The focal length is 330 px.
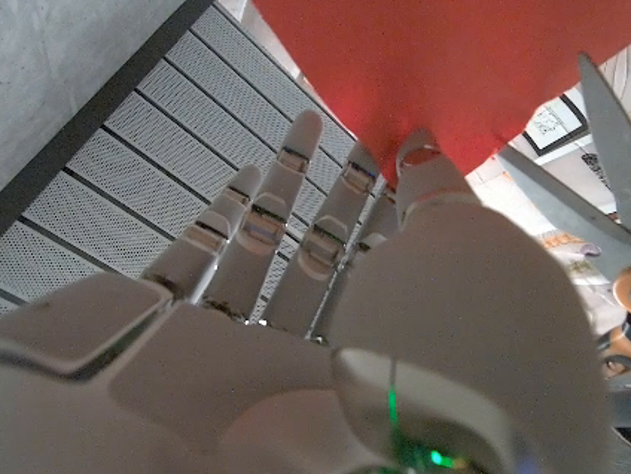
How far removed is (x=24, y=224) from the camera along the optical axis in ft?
3.521

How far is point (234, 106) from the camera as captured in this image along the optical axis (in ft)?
5.070

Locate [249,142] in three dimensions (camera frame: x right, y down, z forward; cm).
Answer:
(-30.8, -40.4, 154.7)

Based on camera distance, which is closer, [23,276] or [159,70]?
[23,276]

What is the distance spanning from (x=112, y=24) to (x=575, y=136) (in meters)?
1.314

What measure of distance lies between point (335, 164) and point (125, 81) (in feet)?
3.176

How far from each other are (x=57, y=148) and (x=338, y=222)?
140.0 cm

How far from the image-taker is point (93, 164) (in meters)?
1.206

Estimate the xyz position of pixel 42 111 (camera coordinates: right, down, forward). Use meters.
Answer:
(-0.831, -0.353, 1.010)

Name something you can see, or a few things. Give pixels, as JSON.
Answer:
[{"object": "paper", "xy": [427, 49]}]

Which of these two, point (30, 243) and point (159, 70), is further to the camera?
point (159, 70)

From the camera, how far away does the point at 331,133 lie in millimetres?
1712

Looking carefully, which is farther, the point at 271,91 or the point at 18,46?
the point at 271,91

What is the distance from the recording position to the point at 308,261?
0.123 meters

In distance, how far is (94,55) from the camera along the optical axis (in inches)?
43.08

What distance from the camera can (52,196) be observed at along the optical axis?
1.126 metres

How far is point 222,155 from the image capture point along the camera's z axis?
1470 mm

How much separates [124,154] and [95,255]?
37.1 centimetres
